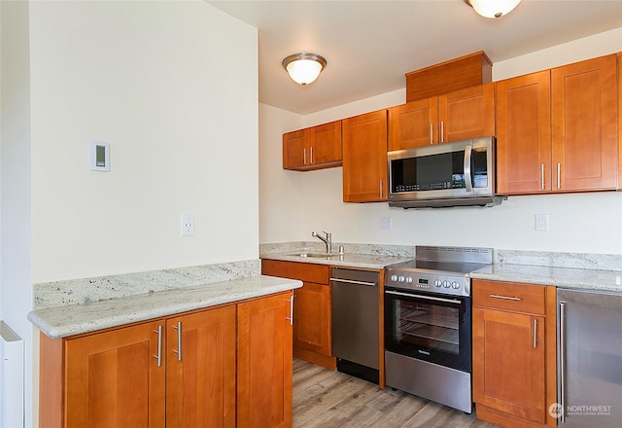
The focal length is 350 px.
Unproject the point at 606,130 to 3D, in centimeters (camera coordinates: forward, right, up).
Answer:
(205, 173, 49)

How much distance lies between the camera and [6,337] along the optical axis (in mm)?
1657

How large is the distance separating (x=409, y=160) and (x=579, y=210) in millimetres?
1192

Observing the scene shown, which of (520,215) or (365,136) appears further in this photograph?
(365,136)

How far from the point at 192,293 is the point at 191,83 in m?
1.15

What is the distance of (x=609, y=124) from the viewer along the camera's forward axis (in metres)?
2.04

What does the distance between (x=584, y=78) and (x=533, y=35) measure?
0.48 meters

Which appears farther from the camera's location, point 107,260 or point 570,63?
point 570,63

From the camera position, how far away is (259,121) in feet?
12.2

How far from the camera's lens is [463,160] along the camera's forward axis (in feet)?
8.18

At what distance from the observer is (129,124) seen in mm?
1705

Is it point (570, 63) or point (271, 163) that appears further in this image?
point (271, 163)

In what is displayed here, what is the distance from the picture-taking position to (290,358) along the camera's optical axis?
2.01 metres

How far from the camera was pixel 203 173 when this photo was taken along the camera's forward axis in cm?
200

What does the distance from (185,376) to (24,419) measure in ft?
2.42

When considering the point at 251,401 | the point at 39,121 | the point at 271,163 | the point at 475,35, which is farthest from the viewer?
the point at 271,163

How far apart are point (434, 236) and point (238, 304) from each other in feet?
6.56

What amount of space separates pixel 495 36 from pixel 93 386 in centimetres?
295

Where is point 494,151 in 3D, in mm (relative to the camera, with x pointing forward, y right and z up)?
(2412, 1262, 432)

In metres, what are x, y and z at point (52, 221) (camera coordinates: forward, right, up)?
(1.47, -1.08, -0.03)

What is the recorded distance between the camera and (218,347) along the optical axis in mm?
1646

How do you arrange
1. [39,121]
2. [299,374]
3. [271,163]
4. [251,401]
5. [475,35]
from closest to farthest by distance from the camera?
[39,121]
[251,401]
[475,35]
[299,374]
[271,163]

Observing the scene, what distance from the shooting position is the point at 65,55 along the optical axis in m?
1.51
